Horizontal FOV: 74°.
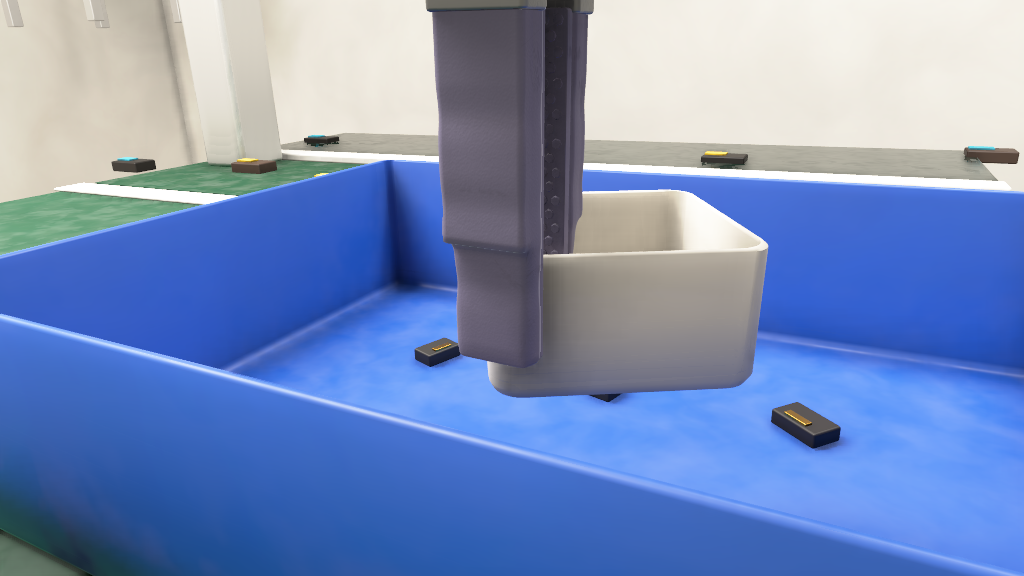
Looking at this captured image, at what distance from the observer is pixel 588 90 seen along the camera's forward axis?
1.986 m

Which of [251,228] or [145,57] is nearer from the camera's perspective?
[251,228]

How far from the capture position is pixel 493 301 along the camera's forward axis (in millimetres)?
191

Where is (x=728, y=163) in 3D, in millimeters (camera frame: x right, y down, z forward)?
(408, -235, 1274)

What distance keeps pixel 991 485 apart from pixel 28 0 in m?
2.803

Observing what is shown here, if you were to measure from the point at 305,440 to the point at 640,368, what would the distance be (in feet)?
0.353

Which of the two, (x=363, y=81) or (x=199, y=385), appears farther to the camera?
(x=363, y=81)

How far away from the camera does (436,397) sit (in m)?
0.459

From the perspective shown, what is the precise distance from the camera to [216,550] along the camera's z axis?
253 mm

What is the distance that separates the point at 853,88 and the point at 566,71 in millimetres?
1771

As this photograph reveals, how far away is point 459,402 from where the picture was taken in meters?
0.452

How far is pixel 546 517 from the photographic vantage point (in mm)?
173

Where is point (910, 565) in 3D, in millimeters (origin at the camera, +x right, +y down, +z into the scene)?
(79, 55, 134)

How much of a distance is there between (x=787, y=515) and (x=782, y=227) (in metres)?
0.396

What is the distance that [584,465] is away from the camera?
0.542ft

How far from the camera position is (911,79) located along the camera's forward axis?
64.07 inches

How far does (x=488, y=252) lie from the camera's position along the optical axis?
0.186 metres

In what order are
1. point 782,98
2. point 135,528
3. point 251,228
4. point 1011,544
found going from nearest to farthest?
point 135,528 < point 1011,544 < point 251,228 < point 782,98

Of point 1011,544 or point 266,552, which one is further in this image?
point 1011,544

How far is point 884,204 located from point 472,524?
1.338 ft

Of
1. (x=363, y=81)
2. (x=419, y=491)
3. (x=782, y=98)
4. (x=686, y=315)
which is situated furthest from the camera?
(x=363, y=81)

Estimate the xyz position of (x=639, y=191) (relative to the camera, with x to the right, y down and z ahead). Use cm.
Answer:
(5.4, -4.1, 28.9)

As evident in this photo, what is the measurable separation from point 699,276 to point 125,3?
2918 millimetres
